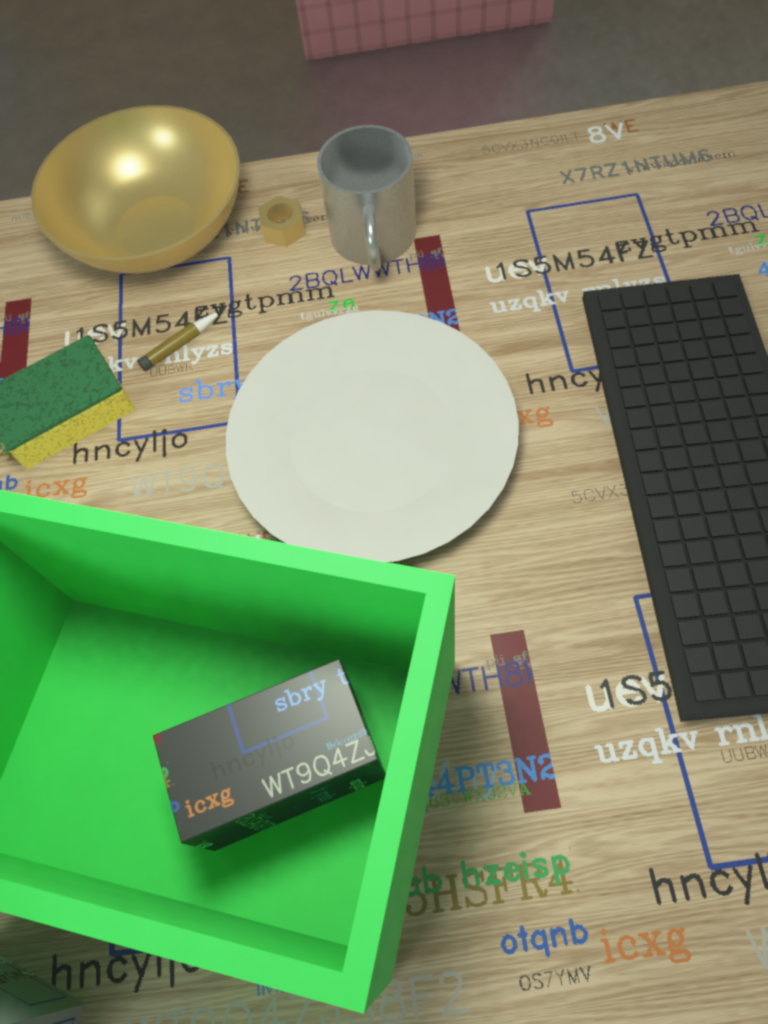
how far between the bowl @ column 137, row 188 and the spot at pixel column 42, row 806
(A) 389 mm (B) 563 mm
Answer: B
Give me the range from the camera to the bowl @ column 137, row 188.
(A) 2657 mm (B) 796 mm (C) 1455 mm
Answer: B
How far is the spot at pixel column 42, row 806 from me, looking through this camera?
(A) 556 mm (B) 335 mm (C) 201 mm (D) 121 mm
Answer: A
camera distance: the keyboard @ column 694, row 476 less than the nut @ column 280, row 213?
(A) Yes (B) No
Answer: A
